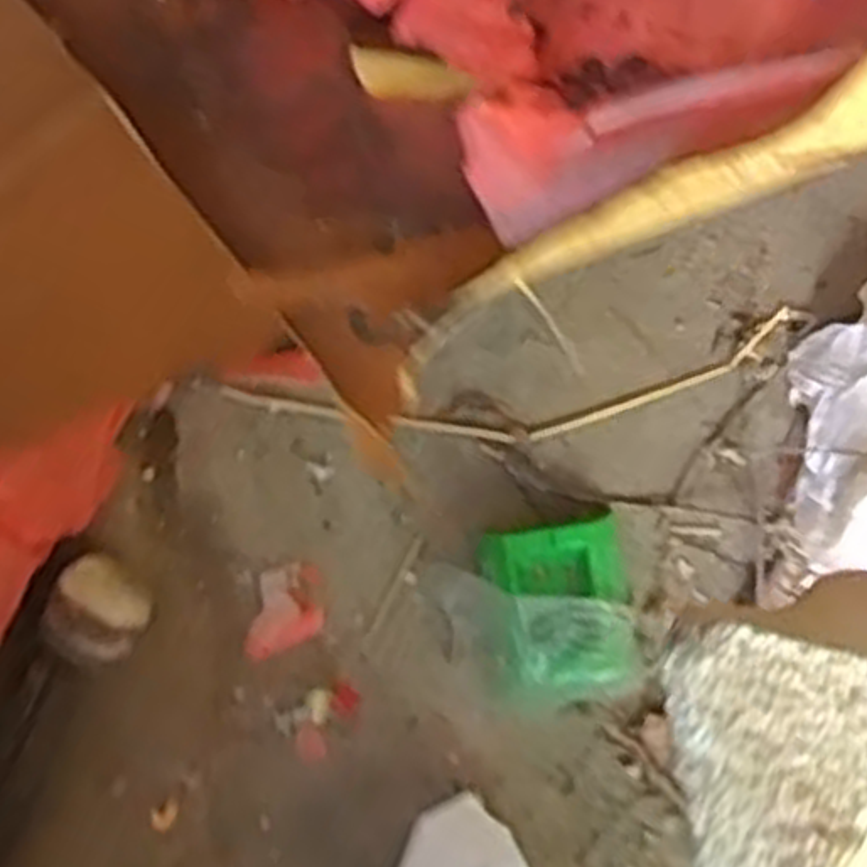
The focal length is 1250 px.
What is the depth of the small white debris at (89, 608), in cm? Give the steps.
Endpoints: (42, 613), (152, 613)
Physical size ≈ 7.1 cm
Size in pixels = 152 - 42 = 110 px
Depth = focal length * physical size / size in pixels = 1250 * 7.1 / 110 = 80.7 cm
